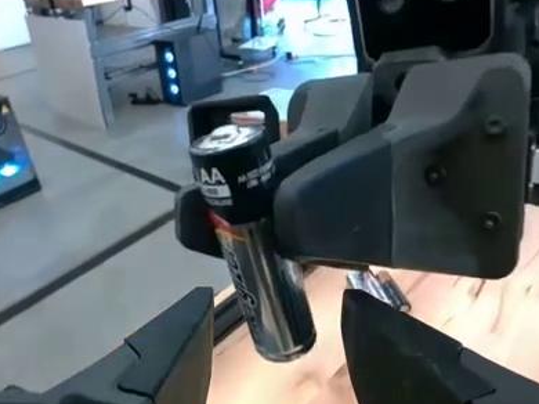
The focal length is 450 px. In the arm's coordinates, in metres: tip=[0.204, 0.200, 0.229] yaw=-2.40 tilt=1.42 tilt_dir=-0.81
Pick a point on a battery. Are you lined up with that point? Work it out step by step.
Battery: at (231, 158)
Going straight down, the gripper lands at: (282, 310)
Error right in the picture ≈ -0.007 m
Error up in the picture ≈ -0.010 m (measured parallel to the ground, though from here the point appears above the landing spot)
Picture right, in the arm's axes = (cos(yaw), sin(yaw)) = (cos(-2.40), sin(-2.40)) = (-0.737, -0.675)
Picture up, in the arm's axes = (-sin(yaw), cos(yaw)) = (0.675, -0.737)
Move = error right × picture right + error up × picture up = -0.007 × (-0.737, -0.675) + (-0.010) × (0.675, -0.737) = (-0.002, 0.012) m
Goal = tip + move = (0.204, 0.200) + (-0.002, 0.012) = (0.202, 0.212) m
Distance to move = √((-0.002)² + 0.012²) = 0.012 m
Lined up (within 0.02 m)? 0.012 < 0.02, so yes
